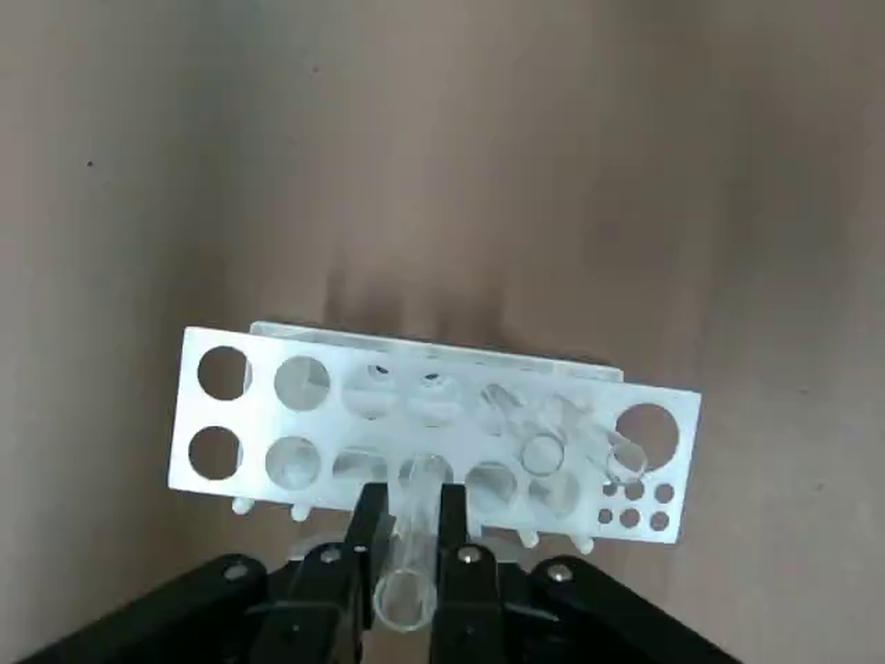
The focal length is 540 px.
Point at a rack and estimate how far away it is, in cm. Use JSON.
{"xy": [295, 382], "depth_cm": 22.8}
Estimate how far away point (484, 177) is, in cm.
32.0
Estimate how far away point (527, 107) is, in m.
0.318
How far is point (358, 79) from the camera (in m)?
0.312
